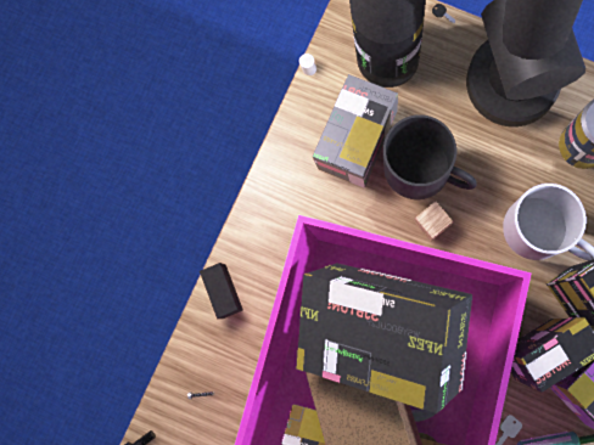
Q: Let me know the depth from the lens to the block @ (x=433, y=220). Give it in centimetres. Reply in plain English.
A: Looking through the camera, the block @ (x=433, y=220) is about 87.6 cm away.
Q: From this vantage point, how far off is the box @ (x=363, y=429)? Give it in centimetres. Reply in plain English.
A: The depth at the box @ (x=363, y=429) is 73.9 cm.
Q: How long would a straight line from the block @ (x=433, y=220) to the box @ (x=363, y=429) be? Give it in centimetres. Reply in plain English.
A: A string stretched from the block @ (x=433, y=220) to the box @ (x=363, y=429) would measure 28.1 cm.
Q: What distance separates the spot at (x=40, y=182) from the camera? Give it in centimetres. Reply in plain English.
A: Seen from the camera, the spot at (x=40, y=182) lies at a depth of 181.7 cm.
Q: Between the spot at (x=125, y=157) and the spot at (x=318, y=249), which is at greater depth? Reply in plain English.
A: Out of the spot at (x=125, y=157) and the spot at (x=318, y=249), the one further from the camera is the spot at (x=125, y=157).
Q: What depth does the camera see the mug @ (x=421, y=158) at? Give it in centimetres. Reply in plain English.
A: Along the camera's viewing axis, the mug @ (x=421, y=158) is 92.1 cm out.
